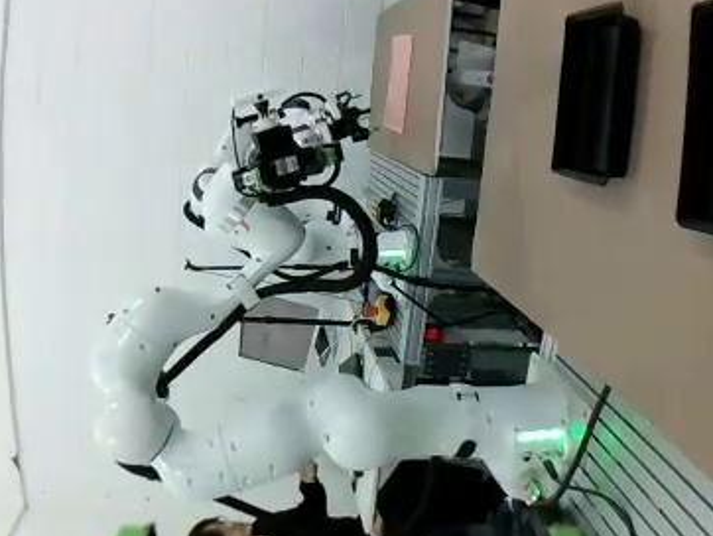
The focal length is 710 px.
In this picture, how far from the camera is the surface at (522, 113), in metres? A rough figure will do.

0.98

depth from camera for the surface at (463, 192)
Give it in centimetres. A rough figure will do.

212

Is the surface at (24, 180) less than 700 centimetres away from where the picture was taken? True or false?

true

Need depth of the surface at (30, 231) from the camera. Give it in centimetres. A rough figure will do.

326

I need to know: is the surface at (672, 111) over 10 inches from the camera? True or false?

true

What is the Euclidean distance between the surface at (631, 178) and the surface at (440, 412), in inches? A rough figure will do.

19

